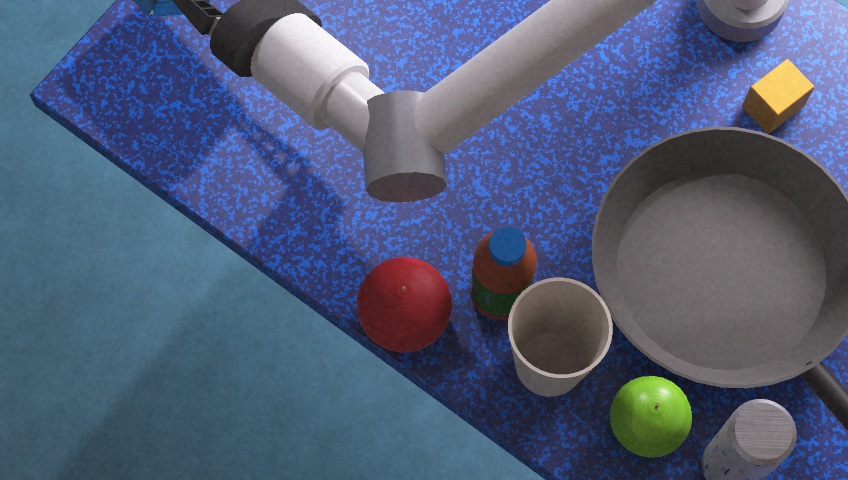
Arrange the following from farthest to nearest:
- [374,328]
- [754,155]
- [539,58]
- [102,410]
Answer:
[102,410] > [754,155] > [374,328] > [539,58]

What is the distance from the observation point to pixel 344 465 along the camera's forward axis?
202.0cm

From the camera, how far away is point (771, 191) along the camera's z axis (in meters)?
1.465

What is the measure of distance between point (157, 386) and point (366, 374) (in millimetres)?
265

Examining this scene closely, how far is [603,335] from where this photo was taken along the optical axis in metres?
1.327

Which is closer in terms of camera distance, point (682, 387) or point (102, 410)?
point (682, 387)

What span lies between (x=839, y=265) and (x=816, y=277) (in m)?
0.024

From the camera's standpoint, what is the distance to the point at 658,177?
57.38 inches

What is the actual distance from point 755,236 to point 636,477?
24.6cm

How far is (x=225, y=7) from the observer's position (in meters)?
1.528

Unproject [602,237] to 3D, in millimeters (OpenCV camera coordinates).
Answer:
(156, -2, 1417)

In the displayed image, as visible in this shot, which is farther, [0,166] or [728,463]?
[0,166]

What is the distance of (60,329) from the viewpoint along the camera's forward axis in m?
2.077

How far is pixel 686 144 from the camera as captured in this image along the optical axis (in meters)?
1.446

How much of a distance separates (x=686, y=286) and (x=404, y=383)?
0.688 m

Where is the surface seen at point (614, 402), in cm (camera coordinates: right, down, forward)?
(16.0, 13.6, 136.0)

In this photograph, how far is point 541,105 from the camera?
149.6 cm
